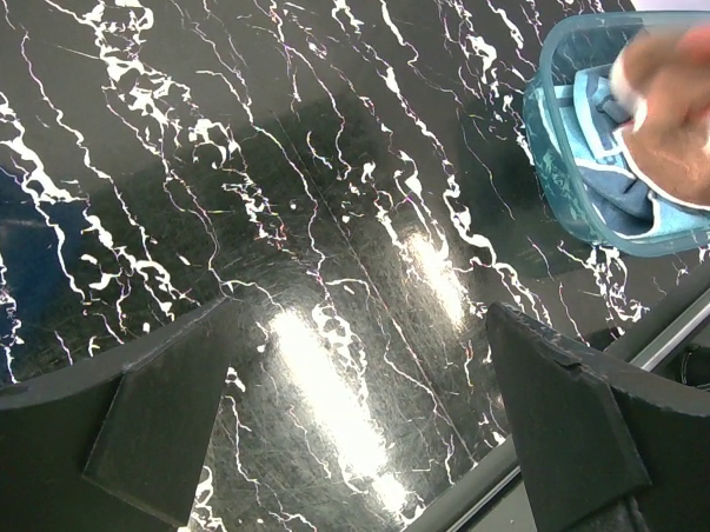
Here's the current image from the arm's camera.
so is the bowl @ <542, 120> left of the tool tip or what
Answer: No.
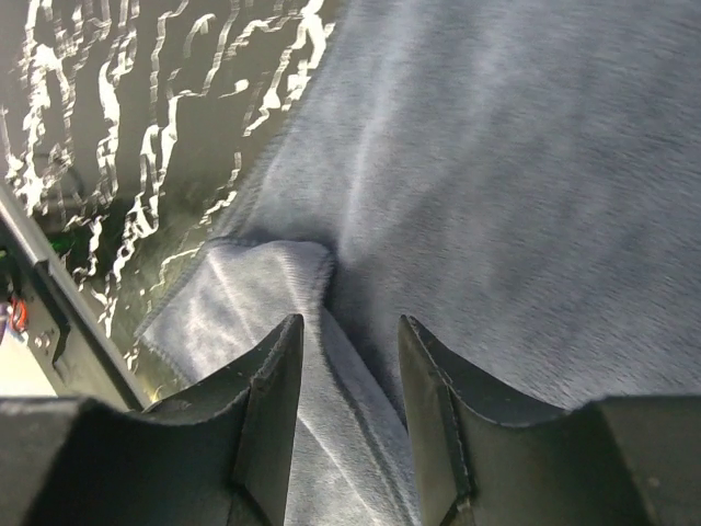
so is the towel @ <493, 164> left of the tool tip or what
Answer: No.
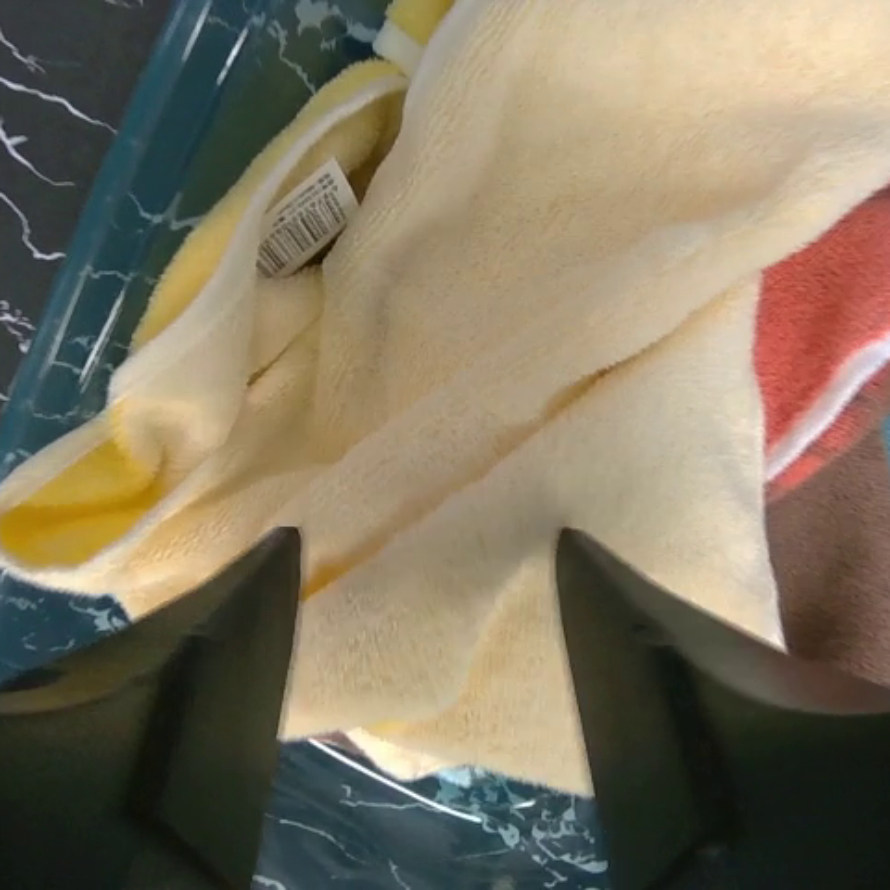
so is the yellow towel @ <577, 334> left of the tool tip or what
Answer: No.
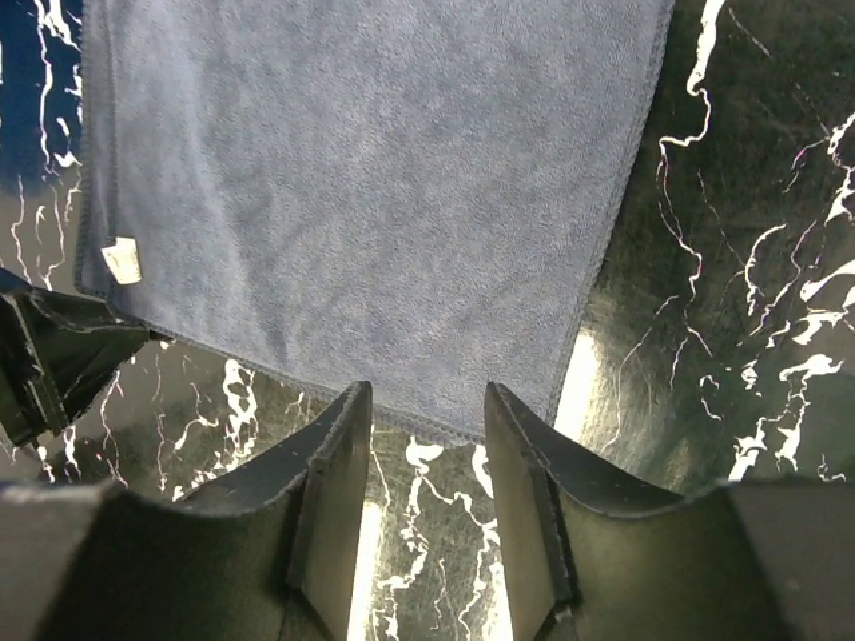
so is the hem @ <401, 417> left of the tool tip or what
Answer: Yes.
